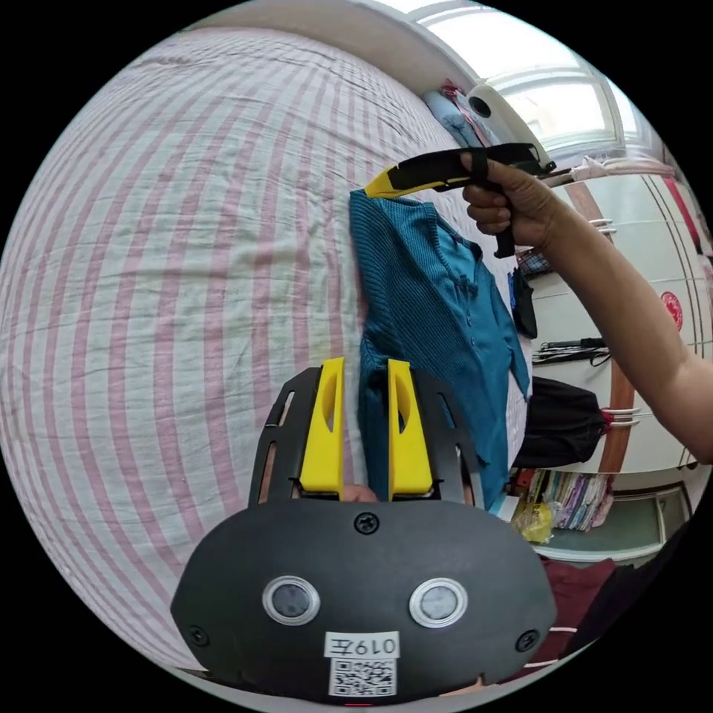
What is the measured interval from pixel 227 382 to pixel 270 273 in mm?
96

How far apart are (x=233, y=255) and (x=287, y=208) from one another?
0.080 meters

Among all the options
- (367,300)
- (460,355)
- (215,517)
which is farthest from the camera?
(460,355)

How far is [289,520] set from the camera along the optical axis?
45 mm

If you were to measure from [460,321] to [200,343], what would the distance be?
0.370m

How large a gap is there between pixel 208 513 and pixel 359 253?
284 millimetres

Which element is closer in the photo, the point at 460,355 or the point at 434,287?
the point at 434,287

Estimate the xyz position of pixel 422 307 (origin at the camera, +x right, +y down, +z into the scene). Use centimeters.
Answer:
(8.2, -7.1, 26.3)

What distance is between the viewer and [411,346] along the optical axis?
252 mm

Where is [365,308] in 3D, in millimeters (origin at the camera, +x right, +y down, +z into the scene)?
(6, -58, 226)

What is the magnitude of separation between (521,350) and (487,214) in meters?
0.747

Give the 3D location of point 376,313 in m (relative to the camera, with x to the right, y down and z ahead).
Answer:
(0.016, -0.049, 0.214)

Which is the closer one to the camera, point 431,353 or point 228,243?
point 228,243

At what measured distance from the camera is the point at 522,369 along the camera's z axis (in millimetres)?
704

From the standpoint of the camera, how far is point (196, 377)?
0.386 feet

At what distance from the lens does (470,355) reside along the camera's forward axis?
341mm

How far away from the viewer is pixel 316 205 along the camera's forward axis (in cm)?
19.3

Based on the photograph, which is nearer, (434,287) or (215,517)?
(215,517)

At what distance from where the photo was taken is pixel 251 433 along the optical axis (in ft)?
0.460

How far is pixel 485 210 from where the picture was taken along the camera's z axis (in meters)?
0.167

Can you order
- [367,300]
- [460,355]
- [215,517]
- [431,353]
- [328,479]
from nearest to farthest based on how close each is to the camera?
[328,479] → [215,517] → [367,300] → [431,353] → [460,355]

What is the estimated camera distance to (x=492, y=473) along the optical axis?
45.4 cm

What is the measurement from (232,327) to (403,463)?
0.478 ft
